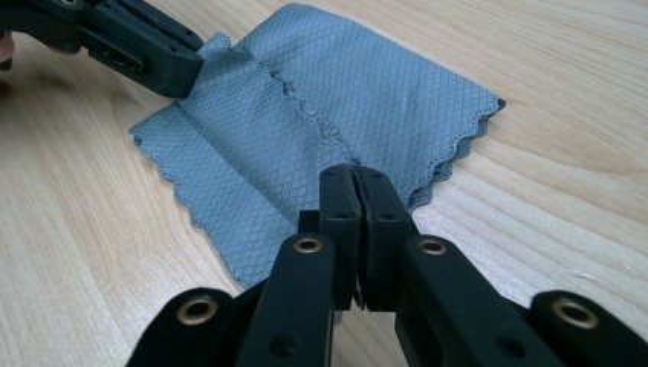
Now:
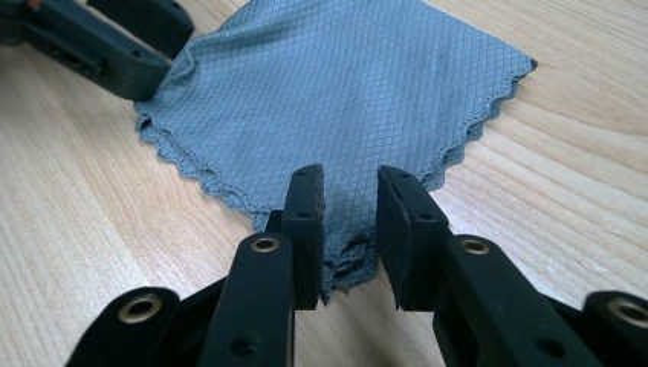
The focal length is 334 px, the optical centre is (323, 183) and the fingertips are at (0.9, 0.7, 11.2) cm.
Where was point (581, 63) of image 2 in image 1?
[553, 99]
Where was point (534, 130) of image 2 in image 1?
[503, 169]
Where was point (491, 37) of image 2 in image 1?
[459, 77]
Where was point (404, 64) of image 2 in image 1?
[375, 104]
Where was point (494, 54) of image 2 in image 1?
[461, 93]
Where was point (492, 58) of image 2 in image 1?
[460, 98]
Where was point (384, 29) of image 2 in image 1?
[357, 70]
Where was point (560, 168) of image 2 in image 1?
[529, 209]
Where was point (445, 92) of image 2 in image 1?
[414, 132]
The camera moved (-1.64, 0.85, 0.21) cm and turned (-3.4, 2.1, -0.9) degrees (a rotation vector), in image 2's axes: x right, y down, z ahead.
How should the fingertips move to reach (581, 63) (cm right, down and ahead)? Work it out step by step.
Match in image 1: (553, 99)
Lens distortion: small
Corrected for the turn = (553, 99) rotated by (3.4, -2.1, 0.9) degrees = (540, 83)
Parallax in x = 540 - 581 = -41 px
Pixels from centre = 540 - 323 = 217 px
Depth = (focal length × move right - pixels from centre × move ahead) / parallax = (334 × (-1.64) - 217 × 0.21) / (-41) = (-547.76 - 45.57) / (-41) = -593.33 / (-41) = 14.5 cm
Right of the camera ≈ 11.4 cm
Down from the camera ≈ -5.3 cm
From the fingertips = (right, down, depth) - fingertips = (11.4, -5.3, 14.5) - (0.9, 0.7, 11.2) = (10.5, -6.0, 3.3) cm
Between the fingers? no
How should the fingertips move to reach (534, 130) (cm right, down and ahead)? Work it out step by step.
Match in image 1: (503, 169)
Lens distortion: small
Corrected for the turn = (503, 169) rotated by (3.4, -2.1, 0.9) degrees = (489, 152)
Parallax in x = 489 - 534 = -45 px
Pixels from centre = 489 - 323 = 166 px
Depth = (focal length × move right - pixels from centre × move ahead) / parallax = (334 × (-1.64) - 166 × 0.21) / (-45) = (-547.76 - 34.86) / (-45) = -582.62 / (-45) = 12.9 cm
Right of the camera = (x - centre x) × depth / focal length = (534 - 323) × 12.9 / 334 = 8.1 cm
Down from the camera = (y - centre y) × depth / focal length = (130 - 183) × 12.9 / 334 = -2.0 cm
From the fingertips = (right, down, depth) - fingertips = (8.1, -2.0, 12.9) - (0.9, 0.7, 11.2) = (7.2, -2.7, 1.7) cm
Between the fingers? no
